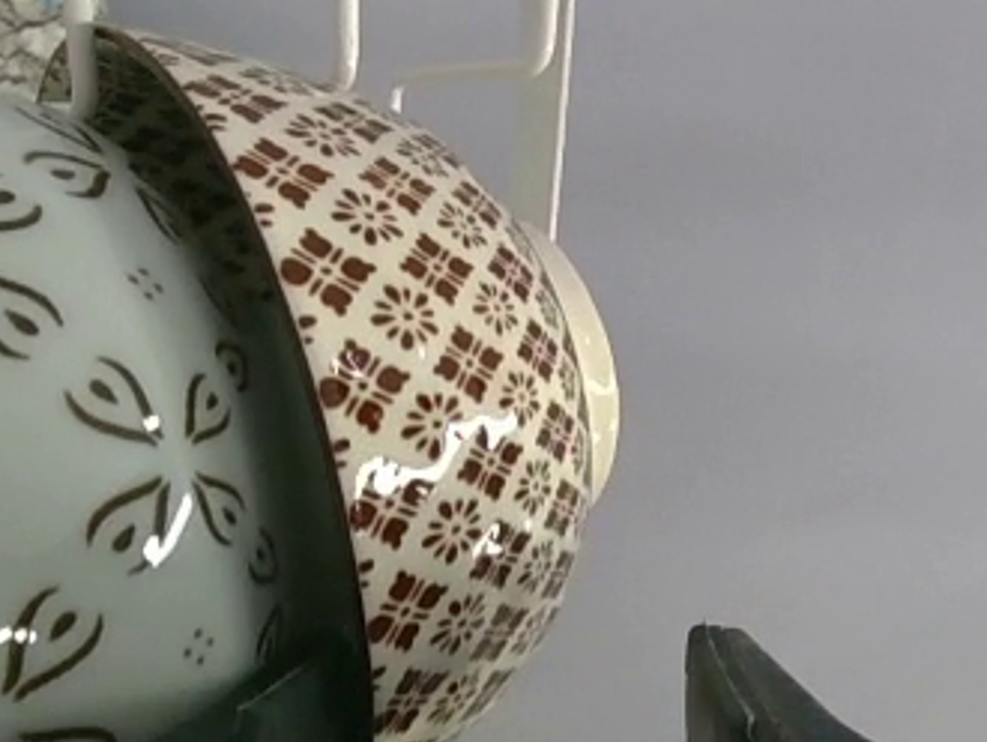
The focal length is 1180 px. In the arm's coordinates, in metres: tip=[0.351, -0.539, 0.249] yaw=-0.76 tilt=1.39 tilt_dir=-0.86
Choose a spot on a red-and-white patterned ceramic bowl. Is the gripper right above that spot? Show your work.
Red-and-white patterned ceramic bowl: pixel (450, 324)
Going straight down, the gripper lands at: (511, 647)
Gap right in the picture: about 0.021 m (measured parallel to the ground, though from here the point appears left of the landing spot)
Gap up in the picture: about 0.034 m
Picture right, in the arm's axes = (cos(yaw), sin(yaw)) = (cos(-0.76), sin(-0.76)) = (0.725, -0.689)
Picture up, in the arm's axes = (-sin(yaw), cos(yaw)) = (0.689, 0.725)
Move = gap right * picture right + gap up * picture up = 0.021 * (0.725, -0.689) + 0.034 * (0.689, 0.725) = (0.039, 0.010) m
New position = tip + move = (0.351, -0.539) + (0.039, 0.010) = (0.390, -0.529) m
Length of the move = sqrt(0.039^2 + 0.010^2) = 0.040 m
Lined up (within 0.02 m)? 0.040 >= 0.02, so no
